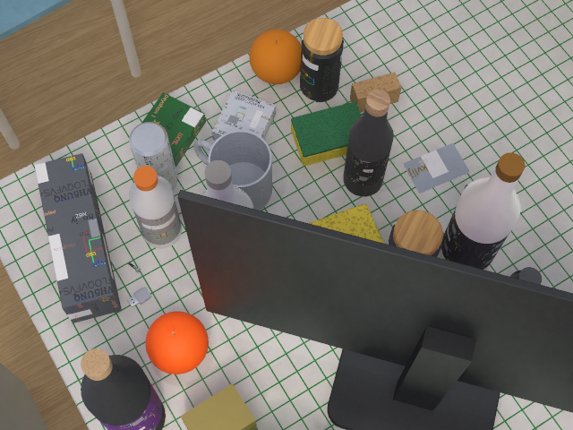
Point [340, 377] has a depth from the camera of 1.2 metres.
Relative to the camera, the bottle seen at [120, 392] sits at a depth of 1.0 metres.
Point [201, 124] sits 1.4 metres from the camera.
